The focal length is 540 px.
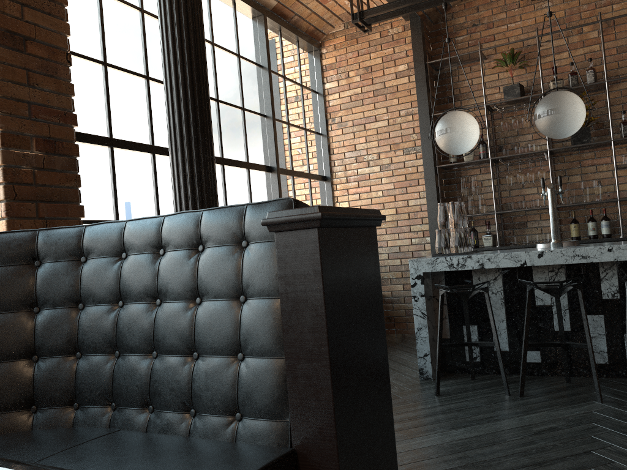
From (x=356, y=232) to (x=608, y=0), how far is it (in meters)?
5.29

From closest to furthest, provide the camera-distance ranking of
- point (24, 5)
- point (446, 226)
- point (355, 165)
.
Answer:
1. point (24, 5)
2. point (446, 226)
3. point (355, 165)

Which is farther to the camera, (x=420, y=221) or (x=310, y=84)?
(x=310, y=84)

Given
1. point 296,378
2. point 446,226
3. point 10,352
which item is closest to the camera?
point 296,378

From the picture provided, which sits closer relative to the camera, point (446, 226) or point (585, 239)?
point (446, 226)

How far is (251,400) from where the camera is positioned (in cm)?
158

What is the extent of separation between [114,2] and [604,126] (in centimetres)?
470

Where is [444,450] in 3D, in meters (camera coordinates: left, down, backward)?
(-0.65, 1.06, -2.67)

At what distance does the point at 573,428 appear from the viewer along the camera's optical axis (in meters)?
2.80

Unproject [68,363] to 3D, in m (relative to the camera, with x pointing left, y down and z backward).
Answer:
(0.87, 0.46, -1.93)

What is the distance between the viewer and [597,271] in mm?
3668

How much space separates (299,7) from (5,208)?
404cm

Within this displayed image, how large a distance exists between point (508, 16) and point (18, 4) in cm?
492

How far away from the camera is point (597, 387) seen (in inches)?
126

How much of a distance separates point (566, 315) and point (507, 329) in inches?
16.3

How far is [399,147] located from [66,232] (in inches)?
181

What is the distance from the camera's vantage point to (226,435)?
1.60 meters

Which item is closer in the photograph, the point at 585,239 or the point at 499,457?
the point at 499,457

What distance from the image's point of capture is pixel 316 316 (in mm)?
1465

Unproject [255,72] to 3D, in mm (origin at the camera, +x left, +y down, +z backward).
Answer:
(570, -1603, -5353)

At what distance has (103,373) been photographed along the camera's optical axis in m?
1.88

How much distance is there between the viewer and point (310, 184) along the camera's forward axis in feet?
20.2

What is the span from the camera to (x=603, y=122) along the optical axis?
5.51m
